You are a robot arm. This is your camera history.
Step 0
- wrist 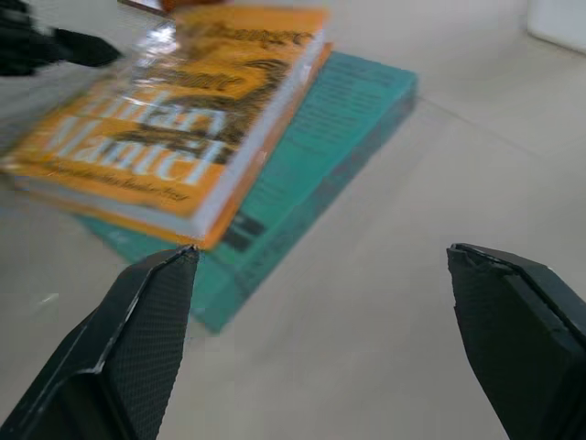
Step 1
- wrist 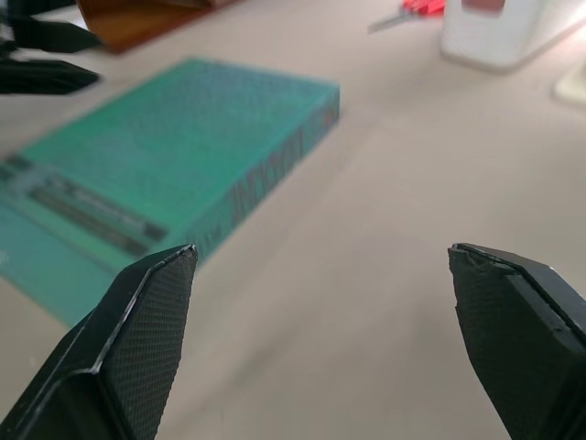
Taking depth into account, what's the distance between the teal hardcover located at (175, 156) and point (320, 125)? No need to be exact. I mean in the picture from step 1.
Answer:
Going straight from the teal hardcover located at (175, 156) to point (320, 125) covers 108 mm.
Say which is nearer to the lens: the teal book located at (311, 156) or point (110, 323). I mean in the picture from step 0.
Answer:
Out of the teal book located at (311, 156) and point (110, 323), closest to the camera is point (110, 323).
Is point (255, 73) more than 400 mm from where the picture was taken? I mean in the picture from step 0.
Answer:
No
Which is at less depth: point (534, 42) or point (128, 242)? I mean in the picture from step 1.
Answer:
Of point (128, 242) and point (534, 42), the one nearer the lens is point (128, 242).
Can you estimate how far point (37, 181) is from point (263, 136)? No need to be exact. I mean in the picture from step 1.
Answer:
The real-world distance between point (263, 136) and point (37, 181) is approximately 146 mm.
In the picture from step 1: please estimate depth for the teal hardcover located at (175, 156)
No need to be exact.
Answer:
The camera sees the teal hardcover located at (175, 156) at a depth of 228 mm.
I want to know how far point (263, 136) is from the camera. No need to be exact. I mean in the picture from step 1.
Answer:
Looking through the camera, point (263, 136) is about 234 mm away.
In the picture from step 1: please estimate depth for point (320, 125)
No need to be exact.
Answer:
The estimated depth of point (320, 125) from the camera is 268 mm.
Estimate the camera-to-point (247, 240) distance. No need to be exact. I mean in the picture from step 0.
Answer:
The range from the camera to point (247, 240) is 197 mm.
